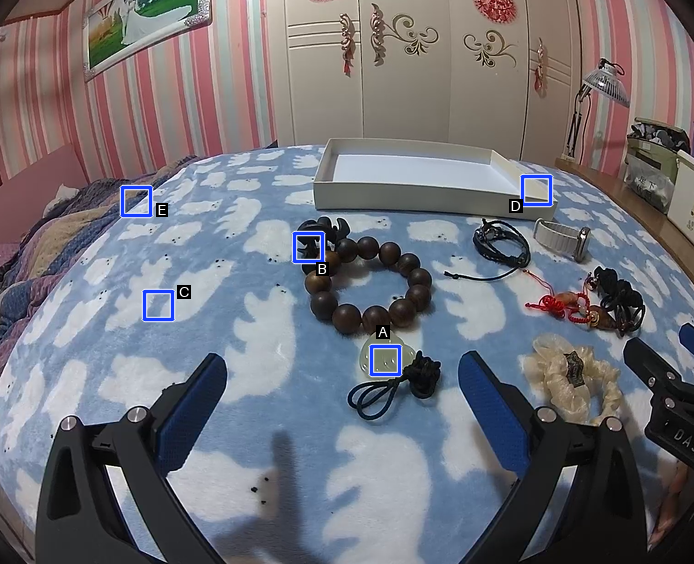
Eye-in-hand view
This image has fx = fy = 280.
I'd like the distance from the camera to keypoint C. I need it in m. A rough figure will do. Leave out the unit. 0.21
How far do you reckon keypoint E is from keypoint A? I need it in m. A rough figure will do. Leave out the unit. 1.44
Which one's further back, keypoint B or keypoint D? keypoint D
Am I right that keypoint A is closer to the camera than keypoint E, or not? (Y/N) Y
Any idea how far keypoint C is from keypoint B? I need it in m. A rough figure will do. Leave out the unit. 0.15
